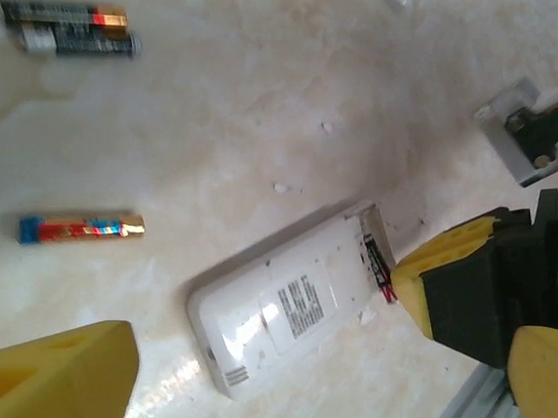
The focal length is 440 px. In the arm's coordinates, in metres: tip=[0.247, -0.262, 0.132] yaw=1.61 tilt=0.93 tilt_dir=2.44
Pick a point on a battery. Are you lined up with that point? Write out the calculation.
Battery: at (20, 10)
Where the gripper would land, going straight down: (132, 305)
Error right in the image ≈ -0.053 m
Error up in the image ≈ 0.106 m
Image right, in the arm's axes = (cos(yaw), sin(yaw)) = (cos(1.61), sin(1.61)) = (-0.039, 0.999)
Image up, in the arm's axes = (-sin(yaw), cos(yaw)) = (-0.999, -0.039)
Move = error right * image right + error up * image up = -0.053 * (-0.039, 0.999) + 0.106 * (-0.999, -0.039) = (-0.104, -0.057) m
Target = tip + move = (0.247, -0.262) + (-0.104, -0.057) = (0.143, -0.319) m
Length of the move = sqrt((-0.104)^2 + (-0.057)^2) = 0.119 m
Lined up (within 0.02 m)? 0.119 >= 0.02, so no
